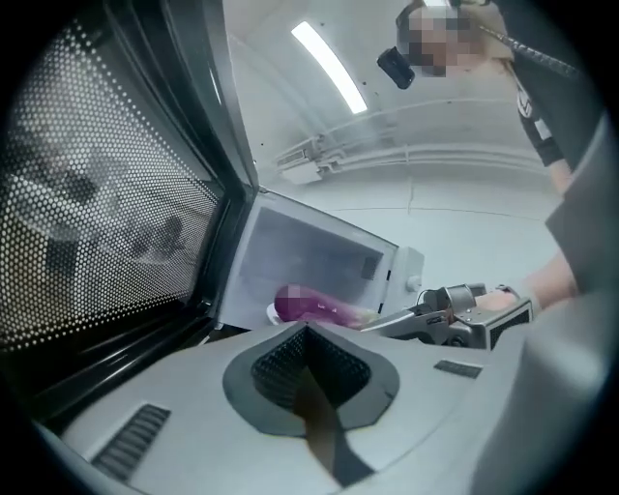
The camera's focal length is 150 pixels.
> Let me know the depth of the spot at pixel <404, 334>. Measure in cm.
approx. 12.8 cm
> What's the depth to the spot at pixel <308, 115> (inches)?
approx. 79.7 in
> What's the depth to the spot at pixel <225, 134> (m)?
approx. 0.086 m
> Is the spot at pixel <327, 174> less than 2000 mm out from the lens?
nope
